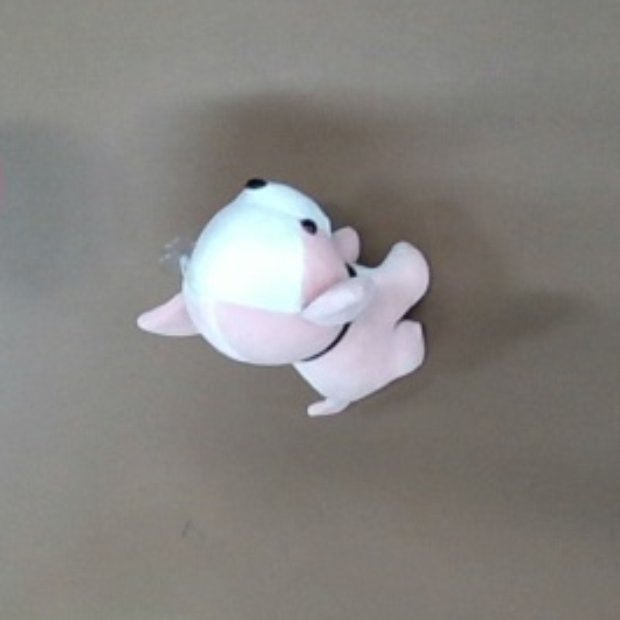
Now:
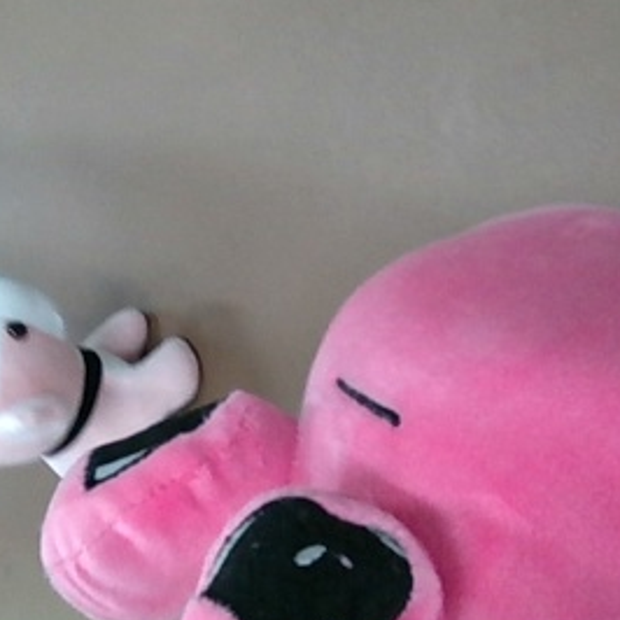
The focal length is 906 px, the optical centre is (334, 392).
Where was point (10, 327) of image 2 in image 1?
[305, 224]
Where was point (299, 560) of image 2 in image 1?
moved
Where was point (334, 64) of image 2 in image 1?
out of view
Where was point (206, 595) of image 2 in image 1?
moved
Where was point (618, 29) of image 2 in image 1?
out of view
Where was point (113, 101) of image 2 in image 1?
[297, 43]
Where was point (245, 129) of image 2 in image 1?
[465, 37]
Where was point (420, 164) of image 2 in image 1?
out of view
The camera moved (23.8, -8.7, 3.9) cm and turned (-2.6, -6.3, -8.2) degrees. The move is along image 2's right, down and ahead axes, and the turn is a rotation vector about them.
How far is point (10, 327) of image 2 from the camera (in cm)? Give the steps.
Match in image 1: (305, 224)
Lens distortion: small
With the camera's turn undone = (305, 224) rotated by (2.6, 6.3, 8.2) degrees = (432, 185)
Parallax in x = 432 - 10 = 422 px
Pixels from centre = 432 - 334 = 98 px
Depth = (focal length * move right - pixels from centre * move ahead) / parallax = (906 * 23.8 - 98 * 3.9) / 422 = (21562.8 - 382.2) / 422 = 21180.6 / 422 = 50.2 cm
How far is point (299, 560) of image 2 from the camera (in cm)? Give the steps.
Match in image 1: it moved, so can't triangulate
Estimated depth: about 15.0 cm
